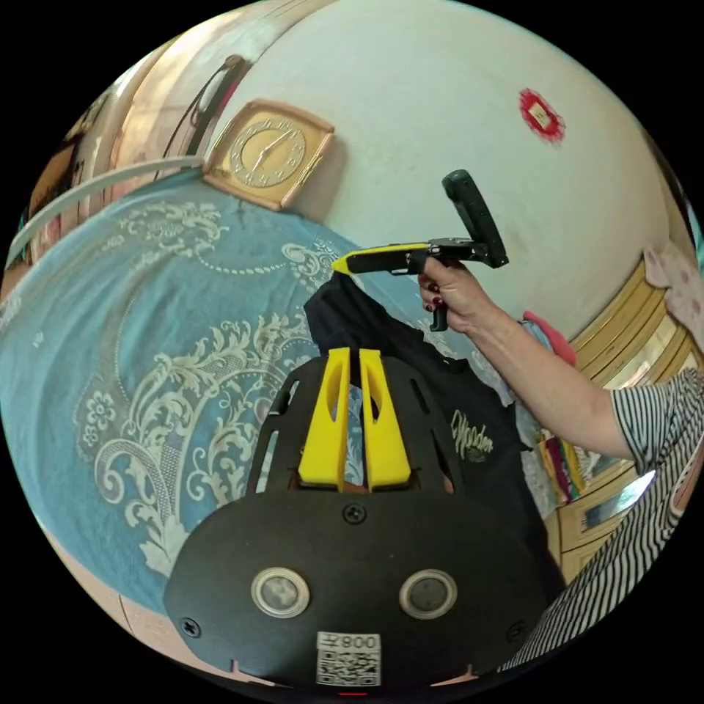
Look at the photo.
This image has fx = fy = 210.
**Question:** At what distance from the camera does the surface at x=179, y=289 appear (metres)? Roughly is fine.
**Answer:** I'd say 0.22 metres.

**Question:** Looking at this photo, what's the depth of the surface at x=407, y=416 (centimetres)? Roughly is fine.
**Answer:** Depth: 8 centimetres.

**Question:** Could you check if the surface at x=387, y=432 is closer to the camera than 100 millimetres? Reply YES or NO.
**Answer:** YES

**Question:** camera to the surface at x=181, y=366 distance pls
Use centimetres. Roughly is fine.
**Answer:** It's 18 centimetres away.

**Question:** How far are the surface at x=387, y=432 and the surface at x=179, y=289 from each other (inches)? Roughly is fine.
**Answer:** Roughly 13 inches.

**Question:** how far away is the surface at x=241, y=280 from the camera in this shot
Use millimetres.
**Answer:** Roughly 305 millimetres.

